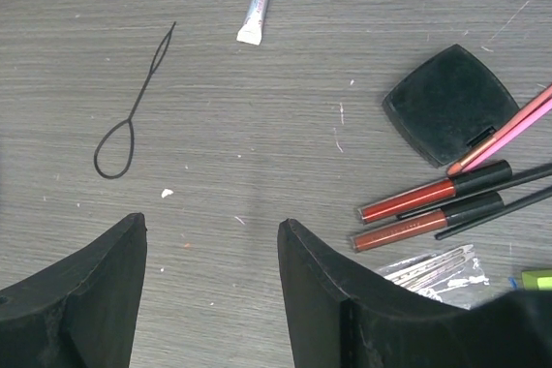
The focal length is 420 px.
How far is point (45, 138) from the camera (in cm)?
38.0
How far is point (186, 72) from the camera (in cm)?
35.2
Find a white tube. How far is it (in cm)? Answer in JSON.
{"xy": [250, 35], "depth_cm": 33.6}
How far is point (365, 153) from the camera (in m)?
0.314
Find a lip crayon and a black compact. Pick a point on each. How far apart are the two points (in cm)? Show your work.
Lip crayon: at (464, 183), depth: about 28.6 cm
Black compact: at (450, 104), depth: about 28.4 cm
Offset across the image: about 5.5 cm
Depth offset = 28.6 - 28.4 = 0.2 cm
Total distance = sqrt(offset across the image^2 + depth offset^2) = sqrt(5.5^2 + 0.2^2) = 5.5 cm
